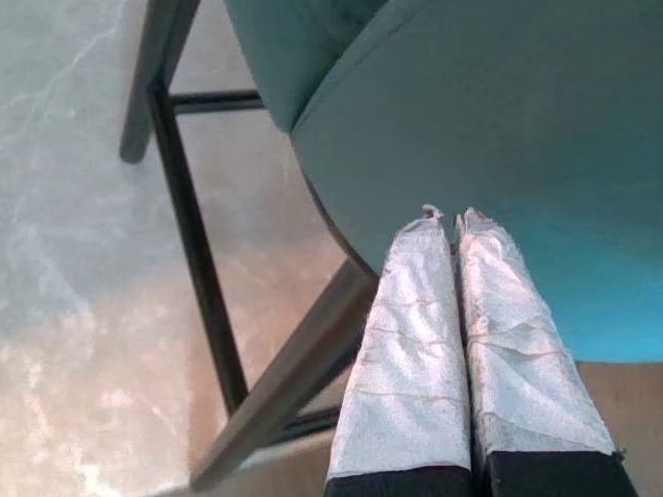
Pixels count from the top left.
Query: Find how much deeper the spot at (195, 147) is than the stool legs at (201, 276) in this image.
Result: Something like 0.254 meters.
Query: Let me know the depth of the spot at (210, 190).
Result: Depth: 0.816 meters.
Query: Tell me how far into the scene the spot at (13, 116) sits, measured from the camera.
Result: Around 0.785 meters.
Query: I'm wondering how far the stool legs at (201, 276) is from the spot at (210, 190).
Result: Close to 0.258 meters.
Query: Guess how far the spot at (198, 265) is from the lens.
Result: Estimated at 0.581 meters.
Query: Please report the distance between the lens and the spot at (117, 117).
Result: Somewhere near 0.818 meters.
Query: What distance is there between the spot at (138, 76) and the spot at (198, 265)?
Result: My estimate is 0.188 meters.
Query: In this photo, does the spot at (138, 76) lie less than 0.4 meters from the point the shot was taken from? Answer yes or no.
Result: No.
